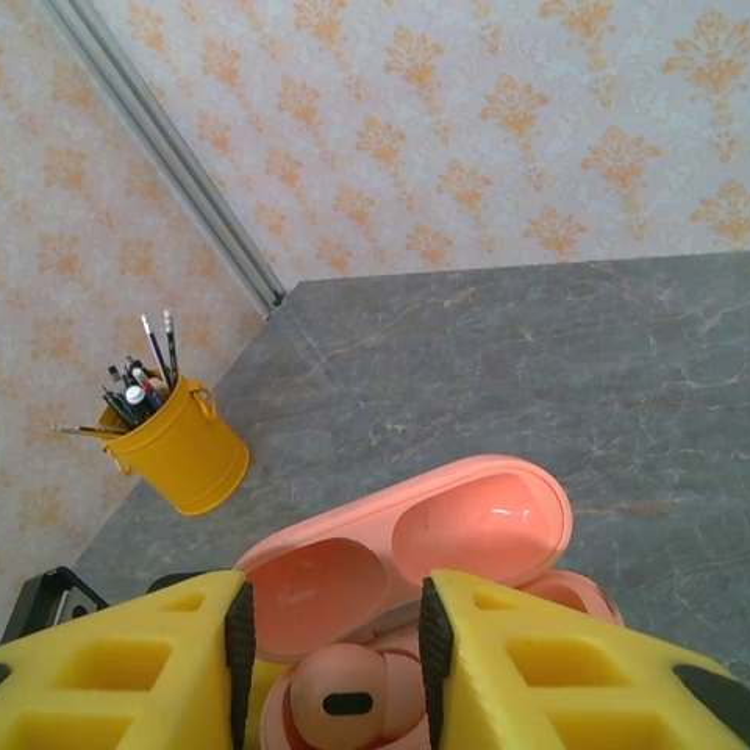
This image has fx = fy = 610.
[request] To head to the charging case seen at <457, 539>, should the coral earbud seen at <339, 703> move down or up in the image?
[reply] up
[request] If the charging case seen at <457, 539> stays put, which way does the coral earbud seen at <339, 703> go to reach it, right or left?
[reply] right
